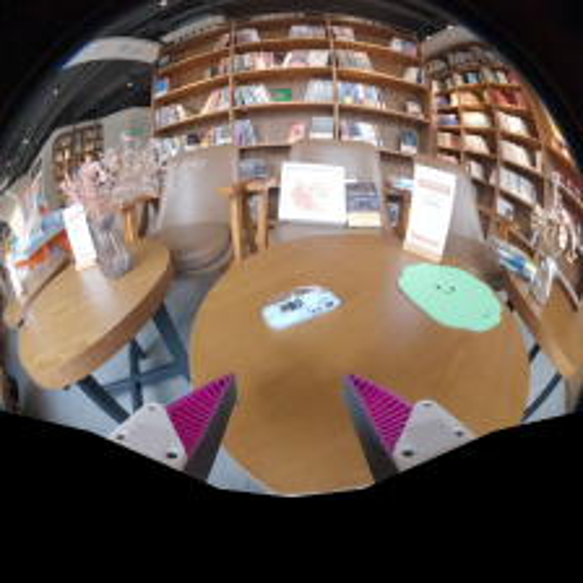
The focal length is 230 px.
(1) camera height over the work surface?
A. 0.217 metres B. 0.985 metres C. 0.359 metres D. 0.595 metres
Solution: A.
